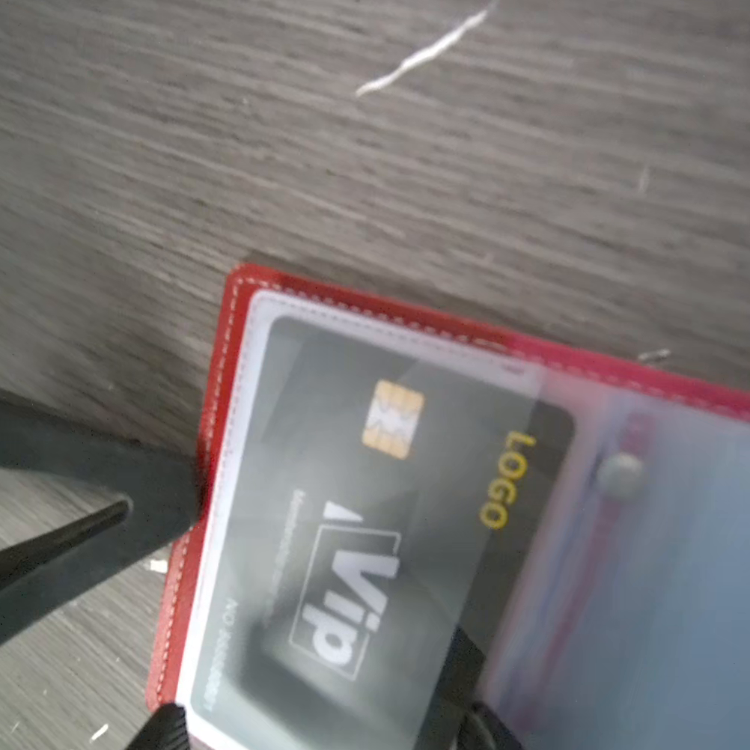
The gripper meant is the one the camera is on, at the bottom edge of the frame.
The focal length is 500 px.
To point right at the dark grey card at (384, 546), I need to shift 0.007 m to the right and 0.033 m up.
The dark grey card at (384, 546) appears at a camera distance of 0.087 m.
